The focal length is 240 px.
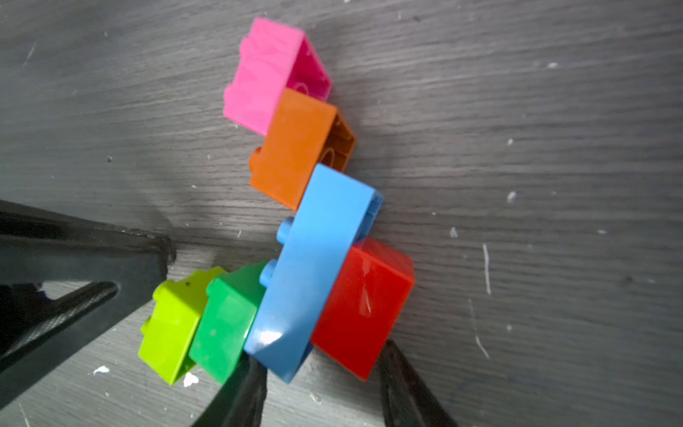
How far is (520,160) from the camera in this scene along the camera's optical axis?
7.9 centimetres

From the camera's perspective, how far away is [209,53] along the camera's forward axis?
11.9 centimetres

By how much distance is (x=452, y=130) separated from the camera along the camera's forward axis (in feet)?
0.28

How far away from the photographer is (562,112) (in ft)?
0.25

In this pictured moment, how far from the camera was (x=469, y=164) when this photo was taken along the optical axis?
8.4 centimetres

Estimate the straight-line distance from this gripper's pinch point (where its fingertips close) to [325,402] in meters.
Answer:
0.03

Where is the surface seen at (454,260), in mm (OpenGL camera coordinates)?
(45, -15, -87)

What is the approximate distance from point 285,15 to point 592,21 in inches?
4.27

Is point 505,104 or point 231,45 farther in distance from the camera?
point 231,45

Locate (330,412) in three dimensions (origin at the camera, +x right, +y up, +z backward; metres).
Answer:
(0.001, -0.079, -0.103)

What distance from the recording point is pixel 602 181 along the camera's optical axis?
73 millimetres

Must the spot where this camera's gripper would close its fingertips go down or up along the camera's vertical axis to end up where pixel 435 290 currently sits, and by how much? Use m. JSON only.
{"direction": "up", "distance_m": 0.024}

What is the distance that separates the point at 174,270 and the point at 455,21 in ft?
0.54

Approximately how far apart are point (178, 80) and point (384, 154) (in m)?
0.12

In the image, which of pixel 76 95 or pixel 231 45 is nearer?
pixel 231 45

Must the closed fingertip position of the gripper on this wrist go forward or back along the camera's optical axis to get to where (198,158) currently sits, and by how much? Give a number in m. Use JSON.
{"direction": "forward", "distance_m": 0.028}

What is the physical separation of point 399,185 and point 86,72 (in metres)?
0.20

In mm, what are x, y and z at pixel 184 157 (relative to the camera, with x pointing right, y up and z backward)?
(-76, 28, -126)

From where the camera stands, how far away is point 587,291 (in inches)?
2.94

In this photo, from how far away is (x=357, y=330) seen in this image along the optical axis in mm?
68

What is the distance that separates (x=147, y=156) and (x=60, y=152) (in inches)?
3.28

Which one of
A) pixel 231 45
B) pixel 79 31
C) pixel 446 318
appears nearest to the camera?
pixel 446 318

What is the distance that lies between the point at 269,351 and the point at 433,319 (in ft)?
0.20

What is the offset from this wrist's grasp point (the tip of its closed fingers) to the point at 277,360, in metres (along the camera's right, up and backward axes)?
(-0.016, 0.009, 0.022)

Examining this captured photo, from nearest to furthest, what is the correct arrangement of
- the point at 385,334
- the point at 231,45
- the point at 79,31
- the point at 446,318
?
1. the point at 385,334
2. the point at 446,318
3. the point at 231,45
4. the point at 79,31

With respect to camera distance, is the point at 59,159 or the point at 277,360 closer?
the point at 277,360

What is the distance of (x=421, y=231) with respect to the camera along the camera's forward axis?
0.09 meters
